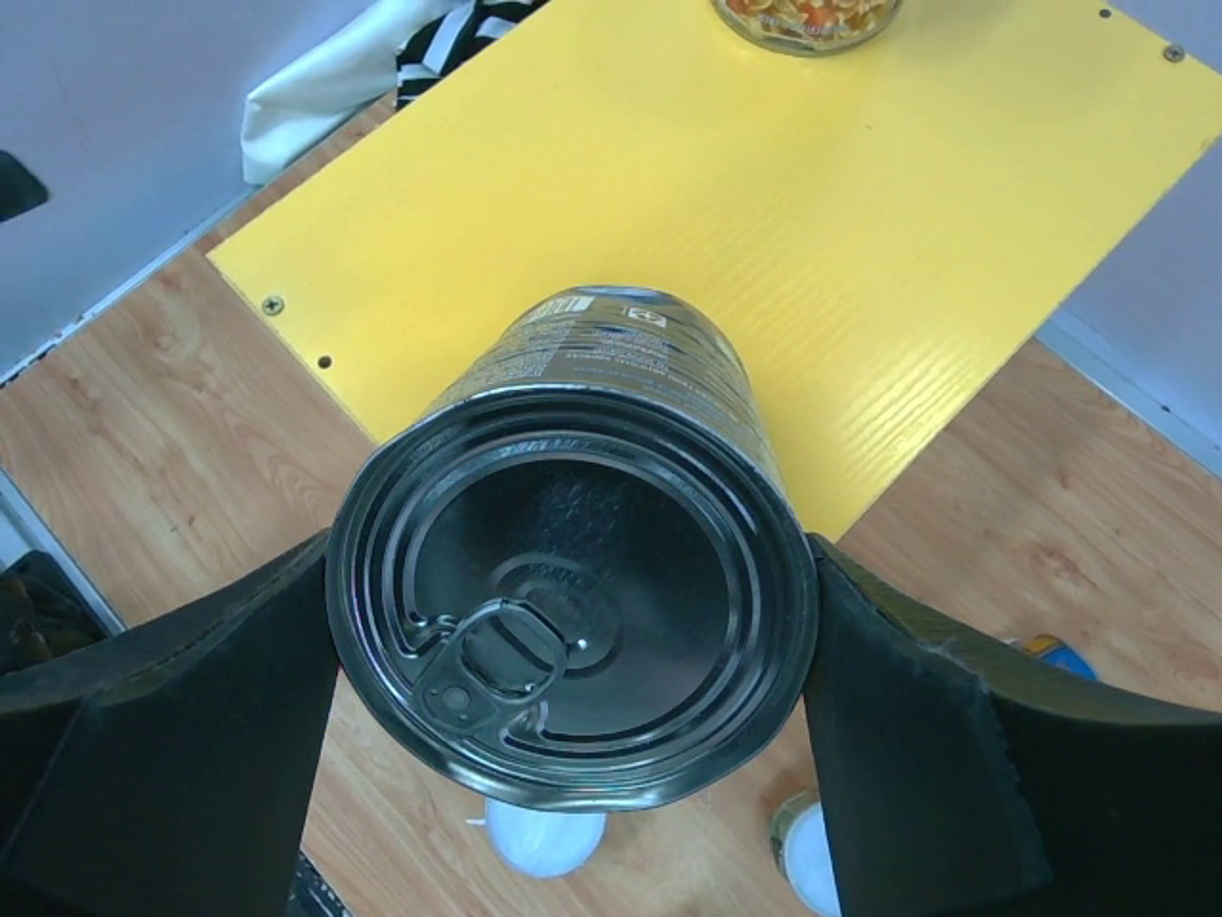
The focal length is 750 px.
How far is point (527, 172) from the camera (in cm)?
28.9
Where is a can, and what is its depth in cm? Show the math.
Position in the image: (569, 564)
Endpoints: (337, 647), (779, 488)
Span in the image = √((779 - 337)² + (647 - 488)²) = 470 px
Physical span ≈ 7.7 cm
Distance from the camera = focal length × physical span / span in the image = 750 × 7.7 / 470 = 12.3 cm
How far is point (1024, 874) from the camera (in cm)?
6.4
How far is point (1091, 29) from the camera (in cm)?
30.7
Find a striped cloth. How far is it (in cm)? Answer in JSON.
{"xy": [455, 37], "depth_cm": 71.5}
